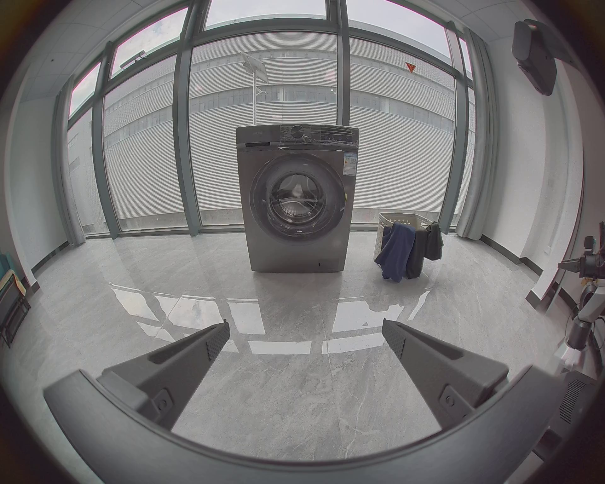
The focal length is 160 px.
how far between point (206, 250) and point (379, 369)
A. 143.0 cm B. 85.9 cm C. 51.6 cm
A. 143.0 cm
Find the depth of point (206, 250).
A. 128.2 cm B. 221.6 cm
A. 128.2 cm
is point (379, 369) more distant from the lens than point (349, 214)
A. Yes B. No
B. No
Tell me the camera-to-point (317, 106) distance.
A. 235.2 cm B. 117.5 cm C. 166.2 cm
B. 117.5 cm
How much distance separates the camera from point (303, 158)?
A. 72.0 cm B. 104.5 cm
A. 72.0 cm
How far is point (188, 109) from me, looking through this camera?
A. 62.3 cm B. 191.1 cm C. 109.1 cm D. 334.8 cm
C. 109.1 cm
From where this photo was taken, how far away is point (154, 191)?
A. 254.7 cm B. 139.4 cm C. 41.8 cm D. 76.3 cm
B. 139.4 cm
